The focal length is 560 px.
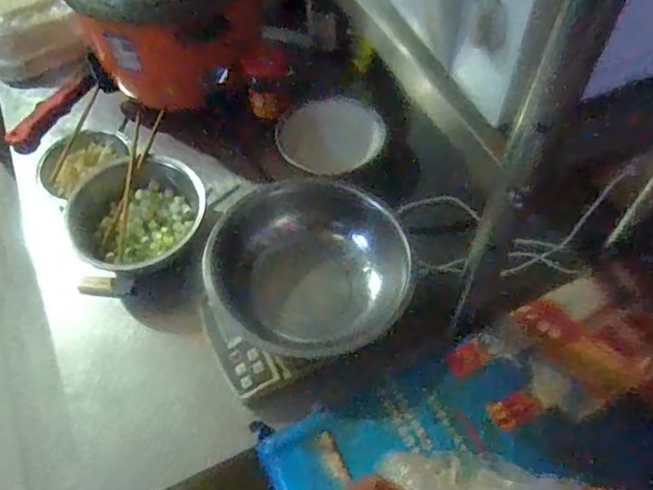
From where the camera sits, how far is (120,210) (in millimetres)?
770

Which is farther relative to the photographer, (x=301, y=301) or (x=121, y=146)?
(x=121, y=146)

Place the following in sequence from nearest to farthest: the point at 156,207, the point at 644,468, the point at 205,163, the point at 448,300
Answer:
1. the point at 644,468
2. the point at 448,300
3. the point at 156,207
4. the point at 205,163

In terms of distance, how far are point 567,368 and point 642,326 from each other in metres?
0.11

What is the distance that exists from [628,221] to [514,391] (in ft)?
0.81

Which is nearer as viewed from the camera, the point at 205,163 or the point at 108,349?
the point at 108,349

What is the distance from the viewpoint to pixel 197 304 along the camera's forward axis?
717 mm

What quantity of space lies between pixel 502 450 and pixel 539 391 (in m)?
0.08

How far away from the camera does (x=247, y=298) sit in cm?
66.8

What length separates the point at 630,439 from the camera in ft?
1.88

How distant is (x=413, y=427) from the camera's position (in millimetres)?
588

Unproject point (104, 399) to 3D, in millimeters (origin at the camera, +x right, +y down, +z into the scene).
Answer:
(-270, 187, 681)

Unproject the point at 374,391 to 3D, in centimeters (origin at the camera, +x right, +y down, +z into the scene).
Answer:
(5.3, 16.1, 61.5)

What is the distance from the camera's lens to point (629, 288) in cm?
65.8

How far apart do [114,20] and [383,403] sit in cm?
66.2

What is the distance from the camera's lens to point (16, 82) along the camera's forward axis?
958mm

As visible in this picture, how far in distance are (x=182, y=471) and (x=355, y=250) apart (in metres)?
0.34

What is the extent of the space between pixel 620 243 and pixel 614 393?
7.08 inches

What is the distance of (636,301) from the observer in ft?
2.14

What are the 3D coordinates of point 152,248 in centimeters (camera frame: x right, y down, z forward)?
(-23.6, 0.5, 76.5)

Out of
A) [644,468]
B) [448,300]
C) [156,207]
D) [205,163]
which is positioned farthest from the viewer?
[205,163]

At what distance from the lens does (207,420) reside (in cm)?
69.5

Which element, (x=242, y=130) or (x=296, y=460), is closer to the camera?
(x=296, y=460)
